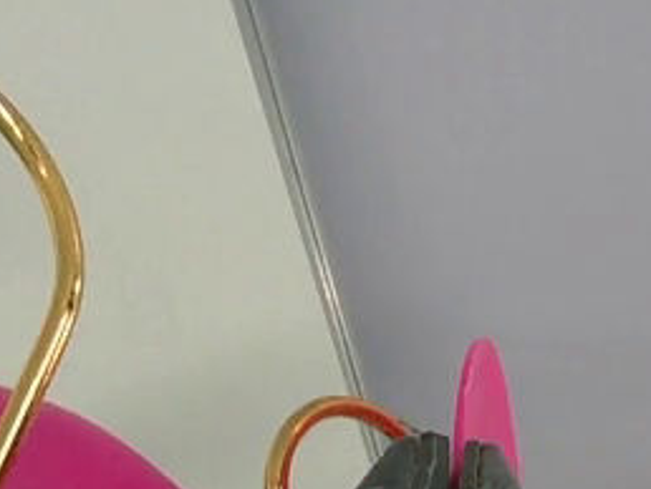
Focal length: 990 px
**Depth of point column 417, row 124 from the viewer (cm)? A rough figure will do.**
It's roughly 75 cm from the lens.

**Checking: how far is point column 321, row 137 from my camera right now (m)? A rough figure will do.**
0.80 m or so.

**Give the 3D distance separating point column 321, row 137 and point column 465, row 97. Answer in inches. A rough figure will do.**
Roughly 5 in in a straight line.

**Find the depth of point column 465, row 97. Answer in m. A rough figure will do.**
0.73 m.

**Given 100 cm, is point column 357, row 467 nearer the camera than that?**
yes

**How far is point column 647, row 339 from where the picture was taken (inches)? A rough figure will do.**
About 26 in.

